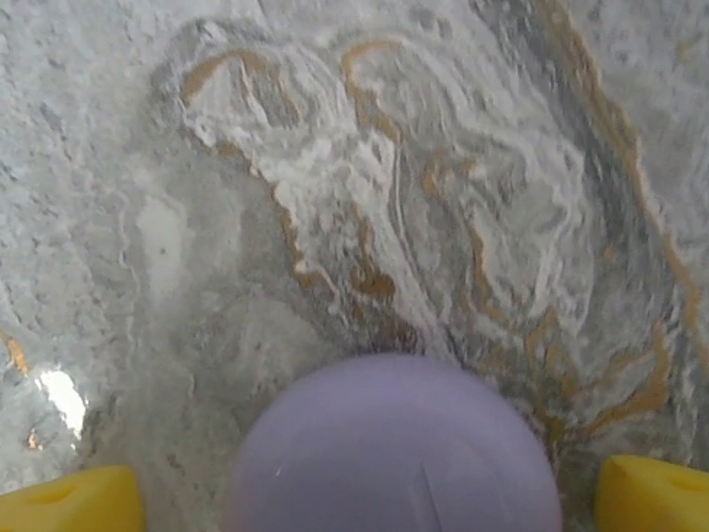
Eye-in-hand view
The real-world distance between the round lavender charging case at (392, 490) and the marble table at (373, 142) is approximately 5 cm.
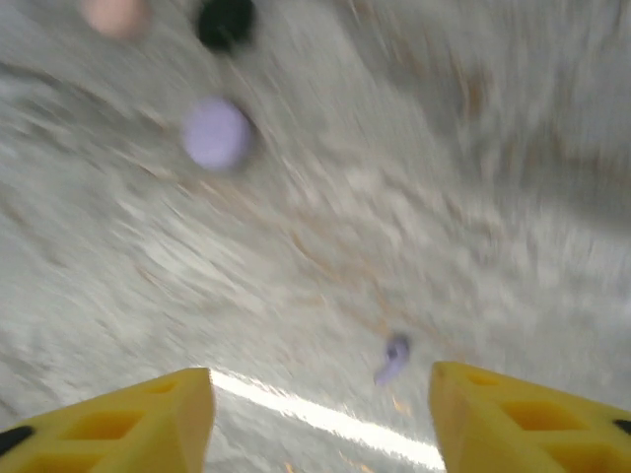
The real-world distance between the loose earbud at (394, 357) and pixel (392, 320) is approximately 2 cm.
